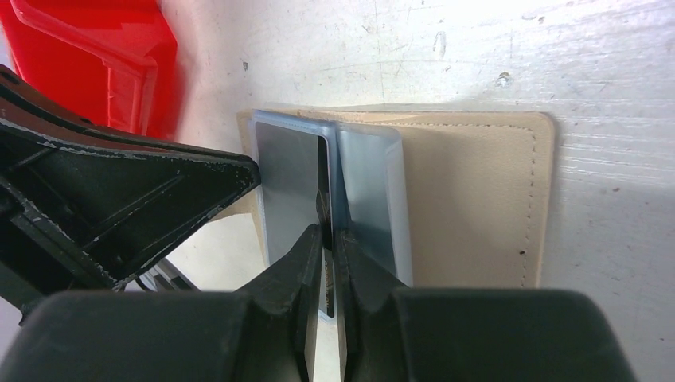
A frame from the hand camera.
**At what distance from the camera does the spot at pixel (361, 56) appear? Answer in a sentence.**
The spot at pixel (361, 56) has a depth from the camera of 12 cm.

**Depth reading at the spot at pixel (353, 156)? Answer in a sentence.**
Measured from the camera, the spot at pixel (353, 156) is 13 cm away.

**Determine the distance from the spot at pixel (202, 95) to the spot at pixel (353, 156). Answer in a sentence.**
Measured point to point, the spot at pixel (202, 95) and the spot at pixel (353, 156) are 15 cm apart.

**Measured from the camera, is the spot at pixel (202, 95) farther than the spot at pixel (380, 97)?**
Yes

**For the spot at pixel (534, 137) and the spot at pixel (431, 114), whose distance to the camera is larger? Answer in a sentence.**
Of the spot at pixel (534, 137) and the spot at pixel (431, 114), the camera is farther from the spot at pixel (431, 114).

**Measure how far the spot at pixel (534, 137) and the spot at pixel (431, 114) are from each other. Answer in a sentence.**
The 3D distance between the spot at pixel (534, 137) and the spot at pixel (431, 114) comes to 3 cm.

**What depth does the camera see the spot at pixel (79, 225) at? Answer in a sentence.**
The depth of the spot at pixel (79, 225) is 14 cm.

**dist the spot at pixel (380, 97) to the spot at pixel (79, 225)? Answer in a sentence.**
The straight-line distance between the spot at pixel (380, 97) and the spot at pixel (79, 225) is 13 cm.

